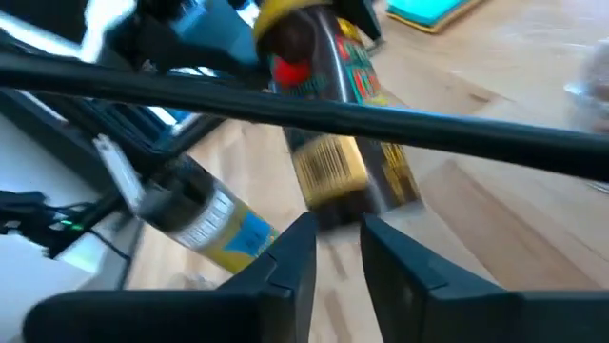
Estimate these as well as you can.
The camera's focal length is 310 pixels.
### Camera-to-pixel (404, 21) range?
Approximately 37.1 centimetres.

### How far does pixel (367, 87) lie from the point of view of this shot?
It's about 12.6 centimetres away.

### Is pixel (49, 218) nearer to the camera than pixel (358, 260), or the other way round?
Looks like pixel (358, 260).

### Judging from the image, how far is pixel (404, 21) from pixel (306, 308)?
About 38.3 centimetres apart.

### Please identify which of pixel (223, 187) and pixel (306, 308) is nearest the camera.
Pixel (306, 308) is in front.

### In the actual world, pixel (49, 218) is how far from pixel (358, 260)?
Straight line: 62.8 centimetres.

### What's the distance from my viewpoint to pixel (588, 61)?
The camera is 19.5 centimetres from pixel (588, 61).

